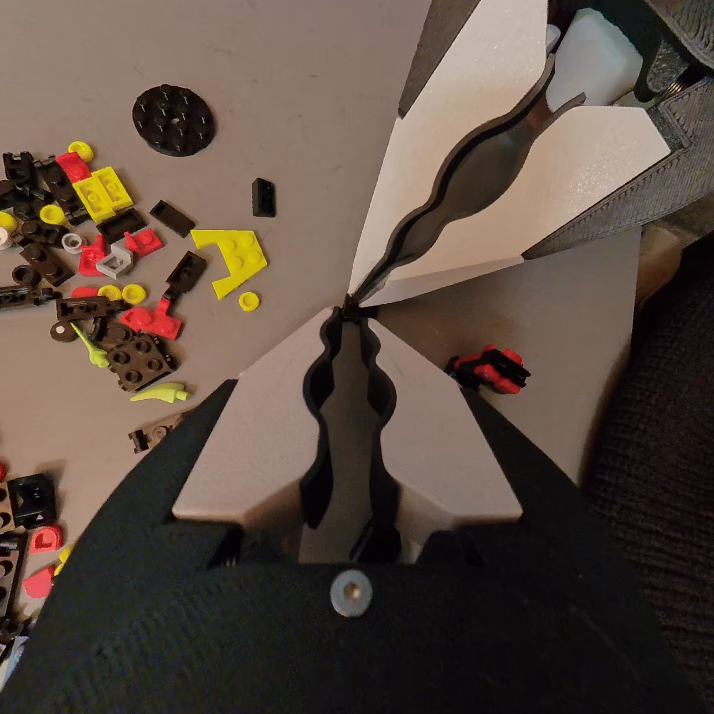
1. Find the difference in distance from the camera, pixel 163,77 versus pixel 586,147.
about 0.064 meters
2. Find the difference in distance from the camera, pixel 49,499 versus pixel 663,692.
about 0.078 meters
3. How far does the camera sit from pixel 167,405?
about 0.139 meters
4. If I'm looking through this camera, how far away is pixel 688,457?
about 0.154 meters
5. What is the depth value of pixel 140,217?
about 0.145 meters
